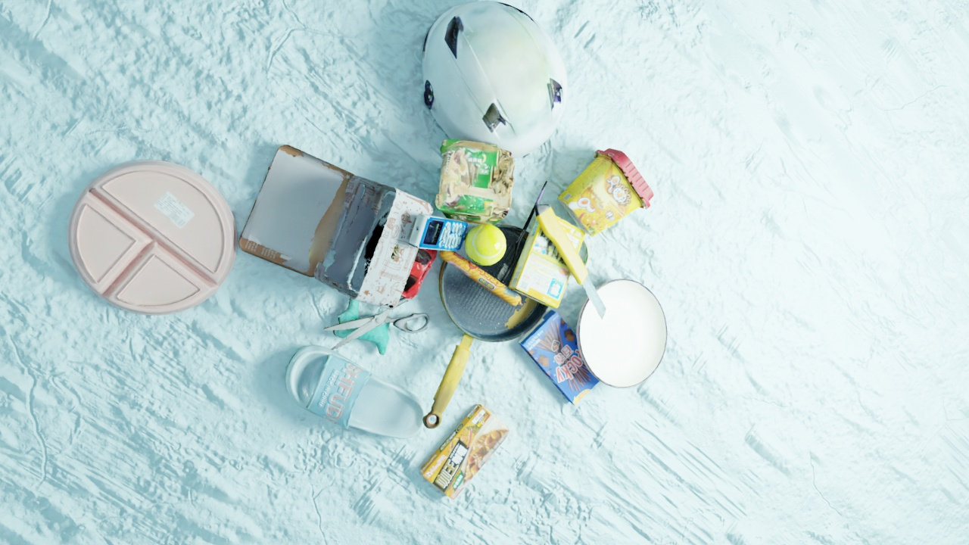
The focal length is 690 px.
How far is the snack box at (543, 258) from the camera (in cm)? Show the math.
Opposite edges: (563, 219), (532, 299)
Actual size ≈ 14.1 cm
Apparent size = sqrt((563 - 532)^2 + (299 - 219)^2) = 86 px
Distance = focal length * actual size / apparent size = 690 * 14.1 / 86 = 113.1 cm
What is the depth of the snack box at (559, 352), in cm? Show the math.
Opposite edges: (537, 326), (591, 388)
Actual size ≈ 14.6 cm
Apparent size = sqrt((591 - 537)^2 + (388 - 326)^2) = 82 px
Distance = focal length * actual size / apparent size = 690 * 14.6 / 82 = 122.9 cm
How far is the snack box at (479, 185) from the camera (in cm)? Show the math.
Opposite edges: (475, 141), (476, 222)
Actual size ≈ 12.6 cm
Apparent size = sqrt((476 - 475)^2 + (222 - 141)^2) = 81 px
Distance = focal length * actual size / apparent size = 690 * 12.6 / 81 = 107.3 cm
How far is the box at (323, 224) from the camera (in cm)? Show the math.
Opposite edges: (258, 194), (415, 260)
Actual size ≈ 26.0 cm
Apparent size = sqrt((415 - 258)^2 + (260 - 194)^2) = 170 px
Distance = focal length * actual size / apparent size = 690 * 26.0 / 170 = 105.5 cm
